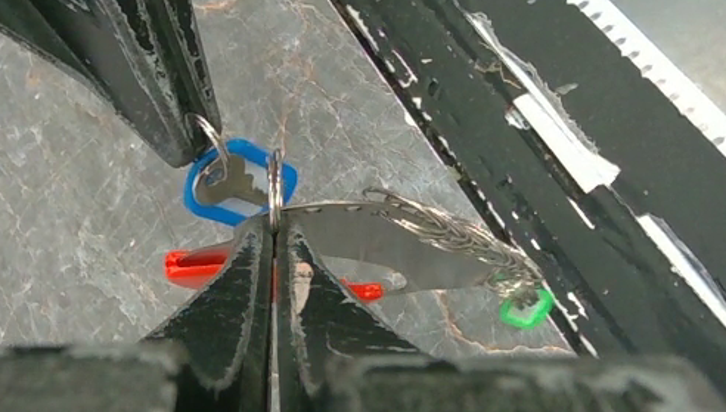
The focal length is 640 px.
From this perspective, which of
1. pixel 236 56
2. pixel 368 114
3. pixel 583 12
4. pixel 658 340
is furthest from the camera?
pixel 236 56

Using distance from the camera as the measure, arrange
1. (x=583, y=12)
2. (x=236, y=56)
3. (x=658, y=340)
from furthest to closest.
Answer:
(x=236, y=56), (x=583, y=12), (x=658, y=340)

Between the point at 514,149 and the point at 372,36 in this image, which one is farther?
the point at 372,36

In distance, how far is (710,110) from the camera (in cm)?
35.7

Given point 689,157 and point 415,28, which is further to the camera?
point 415,28

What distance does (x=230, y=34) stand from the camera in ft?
1.577

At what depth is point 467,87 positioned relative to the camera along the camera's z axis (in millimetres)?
407

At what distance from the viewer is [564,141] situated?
1.247ft

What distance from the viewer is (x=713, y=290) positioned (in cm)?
33.9

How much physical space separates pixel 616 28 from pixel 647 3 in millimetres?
22

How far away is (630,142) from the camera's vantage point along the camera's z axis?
36.6cm

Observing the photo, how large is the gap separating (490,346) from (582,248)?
73 millimetres

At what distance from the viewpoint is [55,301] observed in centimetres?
48.2

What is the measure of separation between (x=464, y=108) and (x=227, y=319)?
33.6 cm

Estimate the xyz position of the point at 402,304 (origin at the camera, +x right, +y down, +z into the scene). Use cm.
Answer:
(2.2, 5.8, 39.2)

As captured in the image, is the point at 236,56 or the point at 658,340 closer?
the point at 658,340

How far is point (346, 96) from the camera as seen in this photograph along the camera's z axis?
435 millimetres

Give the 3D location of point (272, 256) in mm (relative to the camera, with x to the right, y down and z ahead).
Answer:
(-18, 9, 122)

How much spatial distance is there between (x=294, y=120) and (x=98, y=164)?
178 millimetres

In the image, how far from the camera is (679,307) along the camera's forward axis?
1.126 feet

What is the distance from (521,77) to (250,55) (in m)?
0.199

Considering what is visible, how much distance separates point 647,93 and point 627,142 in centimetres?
3.0

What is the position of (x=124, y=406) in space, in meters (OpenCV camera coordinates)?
(-0.012, 0.010, 0.031)
